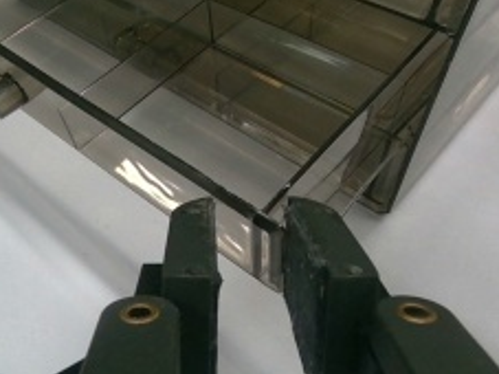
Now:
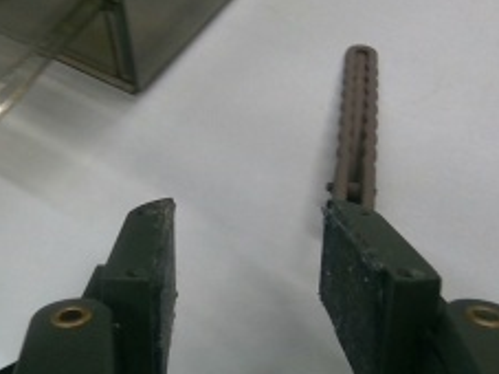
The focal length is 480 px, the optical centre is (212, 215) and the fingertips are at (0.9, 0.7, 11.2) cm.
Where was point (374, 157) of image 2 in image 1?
out of view
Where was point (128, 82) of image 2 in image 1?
[376, 201]
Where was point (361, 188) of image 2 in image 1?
out of view
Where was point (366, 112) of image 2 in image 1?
out of view
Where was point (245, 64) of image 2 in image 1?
[485, 195]
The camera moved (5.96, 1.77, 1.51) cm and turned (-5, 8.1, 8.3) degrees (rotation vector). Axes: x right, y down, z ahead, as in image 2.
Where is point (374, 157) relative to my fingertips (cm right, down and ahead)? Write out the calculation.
Match in image 1: out of view, so can't triangulate
Estimated depth ~ 13.5 cm
Right of the camera = (x - centre x) * depth / focal length = (374 - 212) * 13.5 / 480 = 4.6 cm
Down from the camera = (y - centre y) * depth / focal length = (157 - 215) * 13.5 / 480 = -1.6 cm
From the fingertips = (right, down, depth) - fingertips = (4.6, -1.6, 13.5) - (0.9, 0.7, 11.2) = (3.7, -2.3, 2.3) cm
Is that point where the fingertips would close? no
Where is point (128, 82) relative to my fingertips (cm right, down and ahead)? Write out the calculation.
Match in image 1: (376, 201)
Lens distortion: small
Corrected for the turn = (376, 201) rotated by (5, -8.1, -8.3) degrees = (298, 142)
Parallax in x = 298 - 128 = 170 px
Pixels from centre = 298 - 212 = 86 px
Depth = (focal length * move right - pixels from centre * move ahead) / parallax = (480 * 5.96 - 86 * 1.51) / 170 = (2860.8 - 129.86) / 170 = 2730.94 / 170 = 16.1 cm
Right of the camera = (x - centre x) * depth / focal length = (128 - 212) * 16.1 / 480 = -2.8 cm
Down from the camera = (y - centre y) * depth / focal length = (82 - 215) * 16.1 / 480 = -4.5 cm
From the fingertips = (right, down, depth) - fingertips = (-2.8, -4.5, 16.1) - (0.9, 0.7, 11.2) = (-3.7, -5.2, 4.9) cm
Is that point where the fingertips would close? no
